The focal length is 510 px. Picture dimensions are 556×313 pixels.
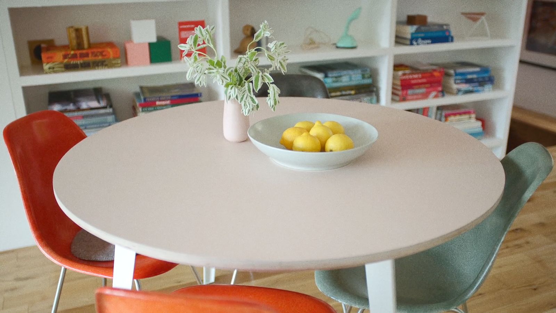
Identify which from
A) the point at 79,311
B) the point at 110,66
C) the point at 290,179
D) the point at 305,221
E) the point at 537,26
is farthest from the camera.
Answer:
the point at 537,26

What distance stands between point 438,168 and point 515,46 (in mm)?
2448

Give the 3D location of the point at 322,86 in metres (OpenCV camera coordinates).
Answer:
(0.21, -0.33, 2.39)

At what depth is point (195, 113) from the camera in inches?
73.0

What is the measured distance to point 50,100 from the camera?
2.54 m

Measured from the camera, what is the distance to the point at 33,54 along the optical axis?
2.57 meters

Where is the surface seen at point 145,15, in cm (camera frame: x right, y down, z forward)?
(-71, -75, 274)

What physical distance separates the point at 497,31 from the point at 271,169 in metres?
2.79

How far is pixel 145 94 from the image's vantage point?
2.68 m

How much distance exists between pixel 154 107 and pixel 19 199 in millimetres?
794

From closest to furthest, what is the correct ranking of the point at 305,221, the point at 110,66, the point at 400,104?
the point at 305,221 < the point at 110,66 < the point at 400,104

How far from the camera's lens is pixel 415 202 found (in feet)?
3.78

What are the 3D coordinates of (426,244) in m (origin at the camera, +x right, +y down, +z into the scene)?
(0.29, 0.17, 1.00)

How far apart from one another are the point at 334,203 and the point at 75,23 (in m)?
2.04

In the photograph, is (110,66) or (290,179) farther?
(110,66)

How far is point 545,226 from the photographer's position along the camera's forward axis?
2.76 m

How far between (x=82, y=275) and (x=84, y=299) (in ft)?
0.68

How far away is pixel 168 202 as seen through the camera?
1158 mm

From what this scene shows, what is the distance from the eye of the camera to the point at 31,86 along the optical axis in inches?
104

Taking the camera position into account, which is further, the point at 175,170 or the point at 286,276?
the point at 286,276

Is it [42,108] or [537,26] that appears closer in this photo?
[42,108]

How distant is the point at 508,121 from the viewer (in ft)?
11.7

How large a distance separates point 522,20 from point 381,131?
87.8 inches
